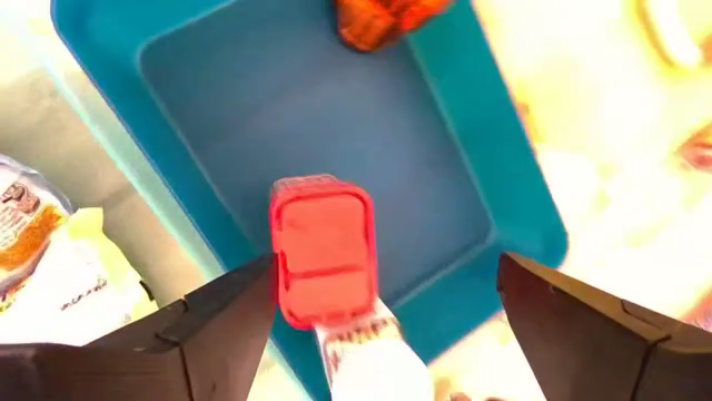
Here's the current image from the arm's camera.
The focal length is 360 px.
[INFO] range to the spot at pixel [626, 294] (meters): 0.34
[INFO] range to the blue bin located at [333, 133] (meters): 0.25
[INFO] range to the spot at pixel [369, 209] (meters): 0.17
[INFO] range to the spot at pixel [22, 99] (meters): 0.20
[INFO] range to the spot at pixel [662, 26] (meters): 0.31
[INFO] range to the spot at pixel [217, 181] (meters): 0.23
